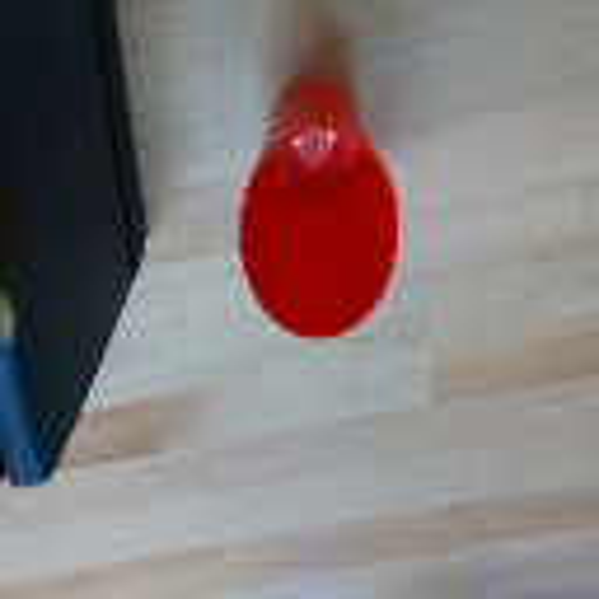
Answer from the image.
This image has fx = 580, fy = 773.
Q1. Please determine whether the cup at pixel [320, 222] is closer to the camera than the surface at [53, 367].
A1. no

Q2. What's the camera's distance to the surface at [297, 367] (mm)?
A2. 361 mm

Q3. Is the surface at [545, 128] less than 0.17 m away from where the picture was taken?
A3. no

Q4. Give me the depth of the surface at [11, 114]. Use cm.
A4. 18.8 cm

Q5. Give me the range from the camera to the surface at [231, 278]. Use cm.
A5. 34.2 cm

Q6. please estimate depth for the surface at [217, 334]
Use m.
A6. 0.355 m

